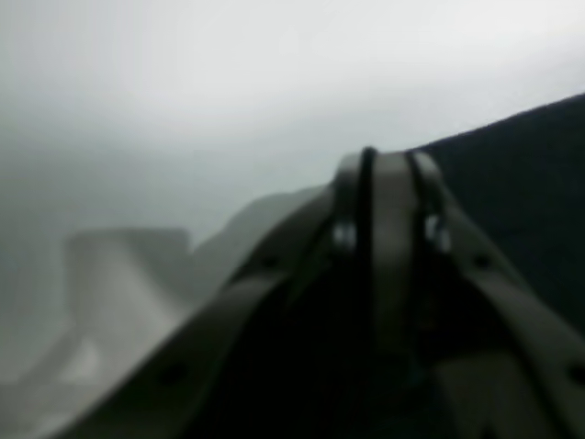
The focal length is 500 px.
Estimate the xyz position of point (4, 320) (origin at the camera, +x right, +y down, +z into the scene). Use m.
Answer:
(-0.118, 0.042, 0.235)

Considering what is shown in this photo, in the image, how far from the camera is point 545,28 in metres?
0.180

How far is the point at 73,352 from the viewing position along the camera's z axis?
233 mm

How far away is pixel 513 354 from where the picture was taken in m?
0.064

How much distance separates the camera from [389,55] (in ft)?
0.632

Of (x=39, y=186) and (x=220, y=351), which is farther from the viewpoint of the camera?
(x=39, y=186)

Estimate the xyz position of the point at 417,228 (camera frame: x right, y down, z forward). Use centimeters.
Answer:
(2.5, 0.2, 9.8)

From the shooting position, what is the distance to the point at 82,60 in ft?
0.708

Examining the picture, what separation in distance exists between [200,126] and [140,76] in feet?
0.103

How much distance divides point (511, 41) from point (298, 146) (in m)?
0.095

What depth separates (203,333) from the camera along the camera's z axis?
0.245 ft

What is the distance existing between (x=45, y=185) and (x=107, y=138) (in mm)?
33

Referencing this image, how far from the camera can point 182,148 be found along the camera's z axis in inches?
8.35

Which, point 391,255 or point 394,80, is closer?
point 391,255

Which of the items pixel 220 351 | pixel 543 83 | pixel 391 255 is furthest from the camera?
pixel 543 83

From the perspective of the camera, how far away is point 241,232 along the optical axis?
0.212m

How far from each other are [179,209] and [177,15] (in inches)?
3.09

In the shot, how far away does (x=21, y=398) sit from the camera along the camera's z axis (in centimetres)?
23.9

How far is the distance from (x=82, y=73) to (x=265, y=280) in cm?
16.8

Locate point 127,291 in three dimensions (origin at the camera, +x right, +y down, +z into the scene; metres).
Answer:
(-0.067, 0.029, 0.225)

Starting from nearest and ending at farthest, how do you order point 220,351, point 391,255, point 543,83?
point 220,351, point 391,255, point 543,83

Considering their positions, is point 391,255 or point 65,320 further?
point 65,320

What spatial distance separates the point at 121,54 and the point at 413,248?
164 millimetres
